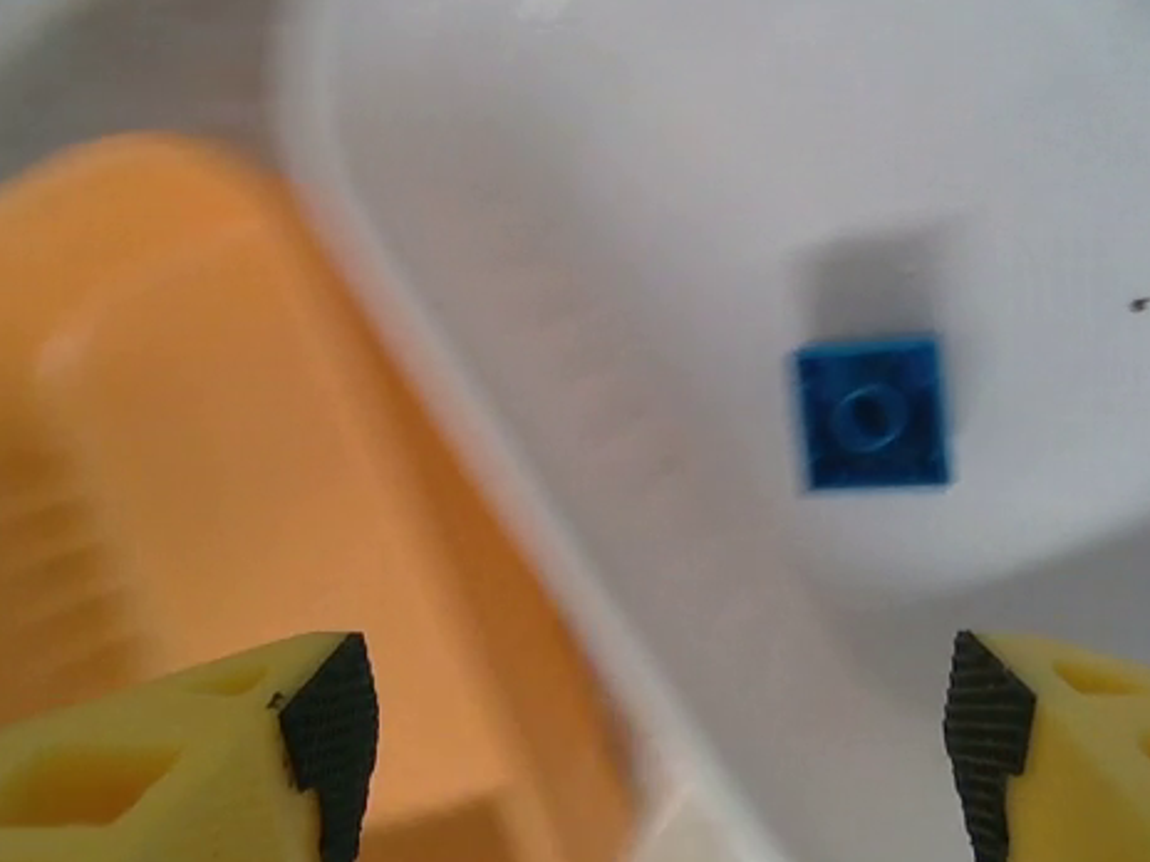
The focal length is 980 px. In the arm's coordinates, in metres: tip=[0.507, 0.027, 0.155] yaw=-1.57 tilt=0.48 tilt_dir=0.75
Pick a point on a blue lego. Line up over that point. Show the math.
Blue lego: at (873, 414)
Going straight down, the gripper lands at: (849, 418)
Error right in the image ≈ 0.005 m
Error up in the image ≈ 0.000 m
Image right, in the arm's axes = (cos(yaw), sin(yaw)) = (cos(-1.57), sin(-1.57)) = (0.001, -1.000)
Image up, in the arm's axes = (-sin(yaw), cos(yaw)) = (1.000, 0.001)
Move = error right · image right + error up · image up = 0.005 · (0.001, -1.000) + 0.000 · (1.000, 0.001) = (0.000, -0.005) m
New position = tip + move = (0.507, 0.027) + (0.000, -0.005) = (0.507, 0.022) m
Length of the move = √(0.000² + (-0.005)²) = 0.005 m
Already lined up (within 0.02 m)? 0.005 < 0.02, so yes
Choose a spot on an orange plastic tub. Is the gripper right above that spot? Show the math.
Orange plastic tub: at (152, 461)
Going straight down, the gripper lands at: (849, 418)
Error right in the image ≈ -0.214 m
Error up in the image ≈ -0.033 m
Image right, in the arm's axes = (cos(yaw), sin(yaw)) = (cos(-1.57), sin(-1.57)) = (0.001, -1.000)
Image up, in the arm's axes = (-sin(yaw), cos(yaw)) = (1.000, 0.001)
Move = error right · image right + error up · image up = -0.214 · (0.001, -1.000) + (-0.033) · (1.000, 0.001) = (-0.033, 0.214) m
New position = tip + move = (0.507, 0.027) + (-0.033, 0.214) = (0.474, 0.241) m
Length of the move = √((-0.033)² + 0.214²) = 0.217 m
Lined up (within 0.02 m)? 0.217 ≥ 0.02, so no
